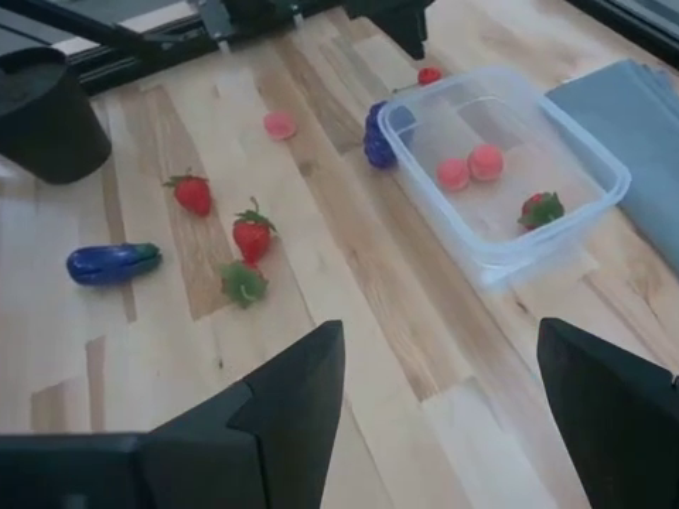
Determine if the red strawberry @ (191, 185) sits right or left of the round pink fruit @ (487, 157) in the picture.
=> left
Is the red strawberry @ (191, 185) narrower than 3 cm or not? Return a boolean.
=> false
